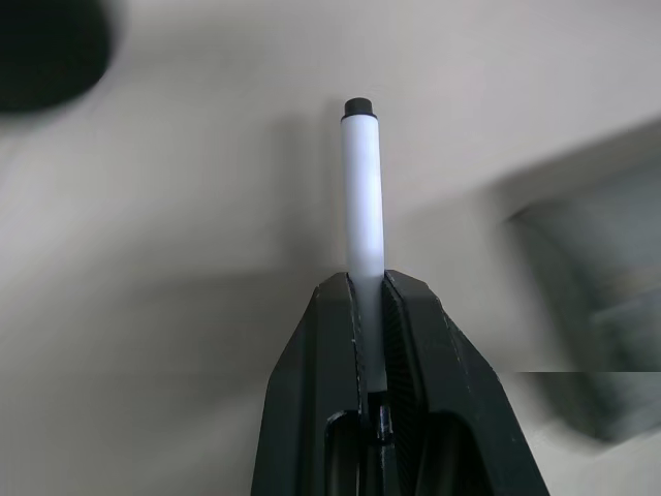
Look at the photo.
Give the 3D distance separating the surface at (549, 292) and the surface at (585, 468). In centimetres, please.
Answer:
4.8cm
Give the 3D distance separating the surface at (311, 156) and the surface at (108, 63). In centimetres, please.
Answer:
6.9cm
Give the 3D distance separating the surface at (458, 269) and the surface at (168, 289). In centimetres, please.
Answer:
8.0cm
